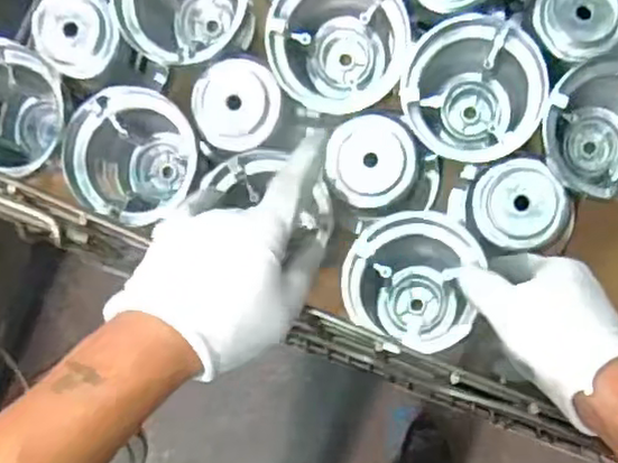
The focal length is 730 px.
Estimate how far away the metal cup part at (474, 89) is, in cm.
51.5
